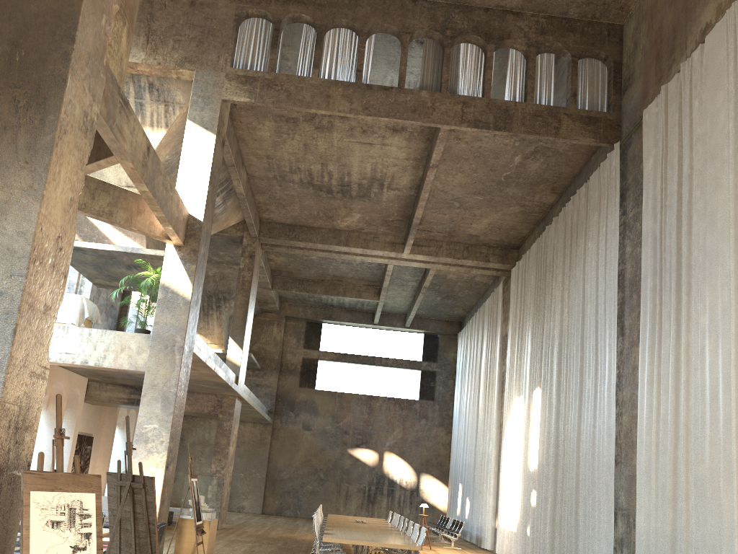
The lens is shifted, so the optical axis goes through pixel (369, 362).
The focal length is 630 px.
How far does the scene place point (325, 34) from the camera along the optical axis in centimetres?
1309

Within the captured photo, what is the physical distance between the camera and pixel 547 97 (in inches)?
520

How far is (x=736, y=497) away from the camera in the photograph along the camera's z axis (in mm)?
7567

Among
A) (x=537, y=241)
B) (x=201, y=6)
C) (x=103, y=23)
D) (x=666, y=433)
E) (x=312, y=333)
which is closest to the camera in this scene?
(x=103, y=23)

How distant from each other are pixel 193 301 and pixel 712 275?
8.58 m

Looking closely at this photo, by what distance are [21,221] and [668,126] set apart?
9.84m

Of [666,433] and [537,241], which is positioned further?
[537,241]

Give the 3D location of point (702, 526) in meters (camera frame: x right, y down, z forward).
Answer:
(4.36, 2.14, 8.28)

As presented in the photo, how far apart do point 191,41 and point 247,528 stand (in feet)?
44.1

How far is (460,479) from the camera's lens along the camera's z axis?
24.3 m

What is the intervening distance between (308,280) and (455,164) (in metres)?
11.0

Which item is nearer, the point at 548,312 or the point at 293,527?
the point at 548,312

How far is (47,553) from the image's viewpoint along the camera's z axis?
4.36 metres

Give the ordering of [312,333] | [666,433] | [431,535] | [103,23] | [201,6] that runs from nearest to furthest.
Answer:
[103,23]
[666,433]
[201,6]
[431,535]
[312,333]

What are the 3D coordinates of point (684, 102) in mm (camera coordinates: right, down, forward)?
(4943, -4083, 9930)

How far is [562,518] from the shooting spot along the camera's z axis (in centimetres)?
1320

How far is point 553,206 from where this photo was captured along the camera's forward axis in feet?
54.9

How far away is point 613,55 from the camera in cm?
1307

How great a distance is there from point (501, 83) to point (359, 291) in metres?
9.40

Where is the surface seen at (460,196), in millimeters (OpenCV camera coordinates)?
(2434, -4398, 16779)

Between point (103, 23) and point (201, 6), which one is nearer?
point (103, 23)

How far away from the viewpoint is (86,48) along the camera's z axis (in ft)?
17.0

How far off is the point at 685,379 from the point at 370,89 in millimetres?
8106
